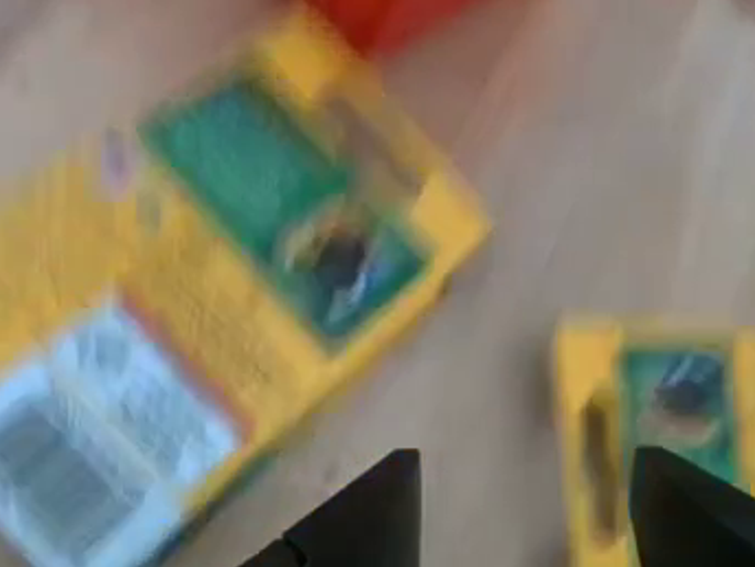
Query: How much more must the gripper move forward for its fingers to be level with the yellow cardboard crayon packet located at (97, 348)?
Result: around 2.9 centimetres
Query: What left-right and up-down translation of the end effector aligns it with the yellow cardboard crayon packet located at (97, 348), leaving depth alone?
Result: left 7.8 centimetres, up 1.0 centimetres
